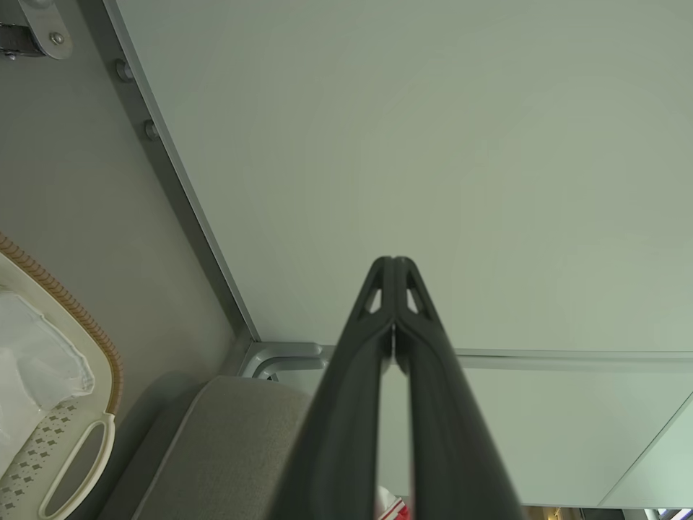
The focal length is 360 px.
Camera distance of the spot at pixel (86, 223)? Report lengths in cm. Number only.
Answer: 55.6
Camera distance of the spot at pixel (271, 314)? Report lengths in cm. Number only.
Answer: 85.9
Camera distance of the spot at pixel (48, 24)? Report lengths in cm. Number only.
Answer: 41.3
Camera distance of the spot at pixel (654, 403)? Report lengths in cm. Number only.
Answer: 80.9
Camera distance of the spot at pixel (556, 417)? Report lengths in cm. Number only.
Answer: 92.2
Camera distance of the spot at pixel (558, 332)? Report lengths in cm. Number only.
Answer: 73.4
